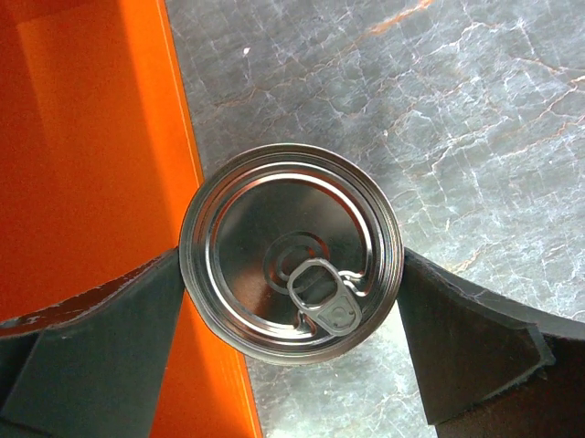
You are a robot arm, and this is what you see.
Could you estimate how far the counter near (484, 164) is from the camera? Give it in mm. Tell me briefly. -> Close to 224 millimetres.
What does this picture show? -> A metal can with a pull tab is seen from above between two dark gripper fingers, over a grey veined surface with an orange object on the left.
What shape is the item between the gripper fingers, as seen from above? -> Round
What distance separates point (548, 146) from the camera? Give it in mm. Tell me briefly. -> 218 millimetres.
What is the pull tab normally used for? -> Opening the lid
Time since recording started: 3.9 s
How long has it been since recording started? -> It has been 3.9 seconds since recording started.
